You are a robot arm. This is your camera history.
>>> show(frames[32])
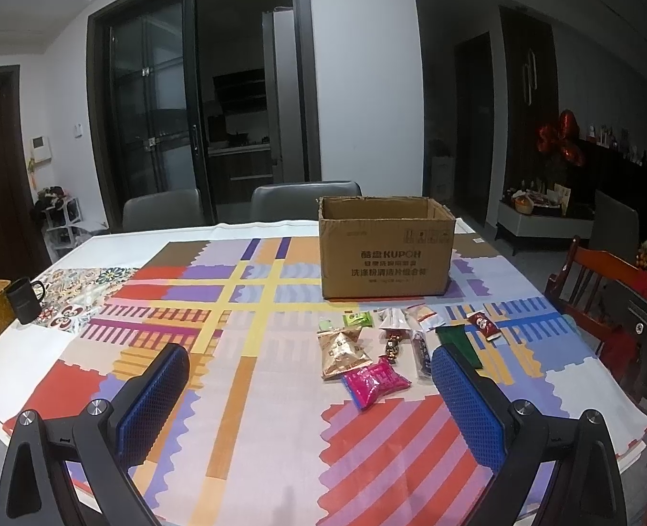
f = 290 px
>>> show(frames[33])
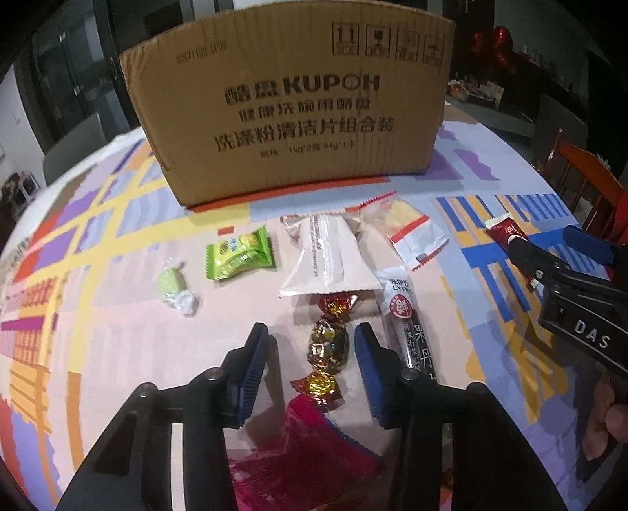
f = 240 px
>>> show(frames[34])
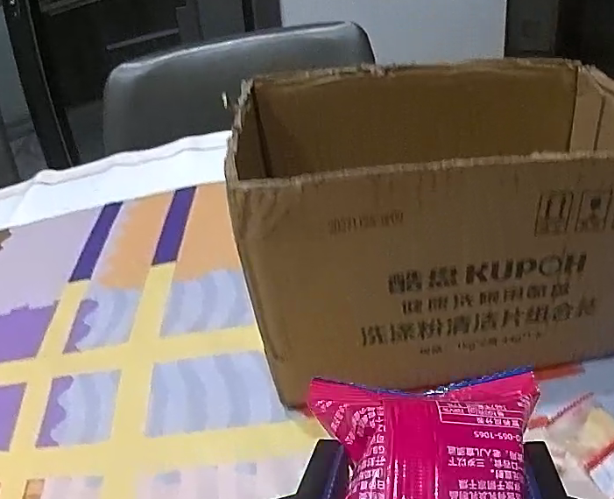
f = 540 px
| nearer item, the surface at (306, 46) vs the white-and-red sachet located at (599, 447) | the white-and-red sachet located at (599, 447) |
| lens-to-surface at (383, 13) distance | 130.8 centimetres |
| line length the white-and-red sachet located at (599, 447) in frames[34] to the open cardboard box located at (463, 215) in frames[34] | 14.8 centimetres |
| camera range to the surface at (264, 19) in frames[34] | 130.9 centimetres |
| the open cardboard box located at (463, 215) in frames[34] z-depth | 23.3 centimetres |
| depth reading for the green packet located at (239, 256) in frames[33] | 14.7 centimetres |
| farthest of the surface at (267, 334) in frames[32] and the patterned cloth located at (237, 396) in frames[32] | the surface at (267, 334) in frames[32] |
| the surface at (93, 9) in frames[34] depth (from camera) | 300.1 centimetres |
